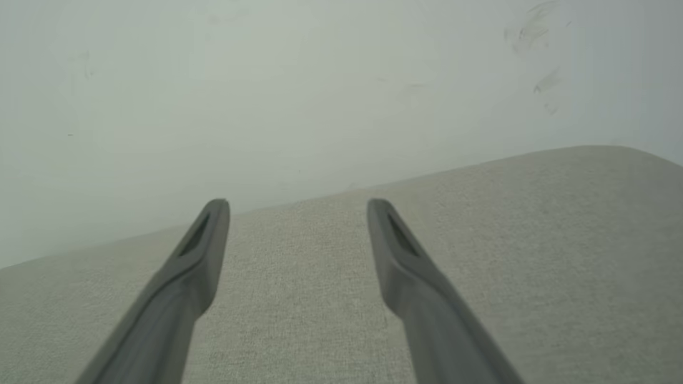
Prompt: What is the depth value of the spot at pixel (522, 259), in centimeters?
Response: Roughly 30.5 cm from the viewpoint.

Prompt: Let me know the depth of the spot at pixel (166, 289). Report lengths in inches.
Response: It's 2.9 in away.

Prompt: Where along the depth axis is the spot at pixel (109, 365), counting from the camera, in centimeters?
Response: 5.6 cm or so.

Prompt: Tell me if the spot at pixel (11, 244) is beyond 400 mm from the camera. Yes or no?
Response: Yes

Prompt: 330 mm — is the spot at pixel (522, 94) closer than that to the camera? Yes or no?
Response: No

